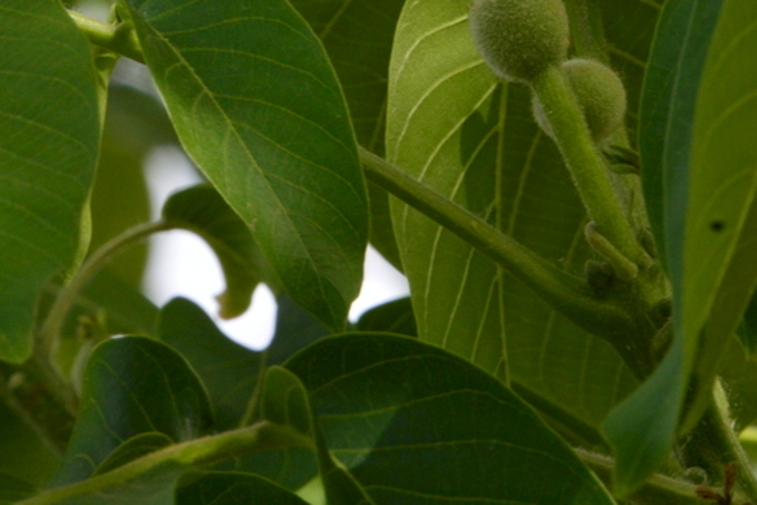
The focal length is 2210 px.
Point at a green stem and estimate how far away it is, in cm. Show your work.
Location: (521, 264)
Edges: (360, 153), (651, 360)
Span in the image = sqrt((651 - 360)^2 + (360 - 153)^2) = 357 px
Actual span ≈ 6.8 cm
Depth = focal length * actual span / span in the image = 2210 * 6.8 / 357 = 42.1 cm
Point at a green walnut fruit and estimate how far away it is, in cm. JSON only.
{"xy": [518, 23], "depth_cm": 43.2}
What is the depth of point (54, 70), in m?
0.358
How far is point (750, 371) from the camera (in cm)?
51.1
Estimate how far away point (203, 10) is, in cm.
41.1
